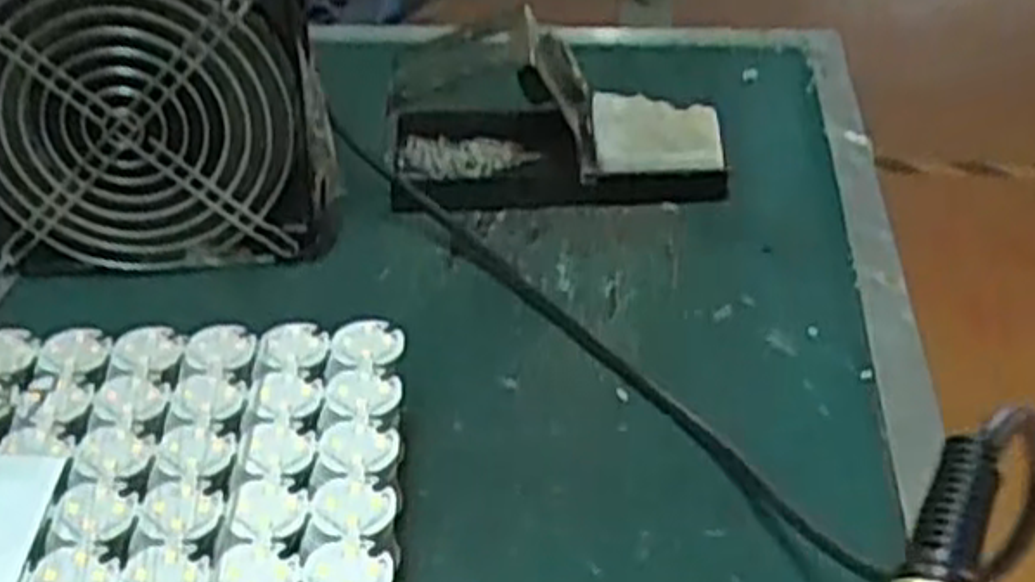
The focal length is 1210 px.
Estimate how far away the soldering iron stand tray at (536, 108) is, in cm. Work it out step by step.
Edge pixels: (388, 119), (713, 106)
True size ≈ 15.8 cm
Apparent size = √((713 − 388)² + (119 − 106)²) = 325 px
Depth = focal length × true size ÷ apparent size = 1210 × 15.8 ÷ 325 = 58.8 cm
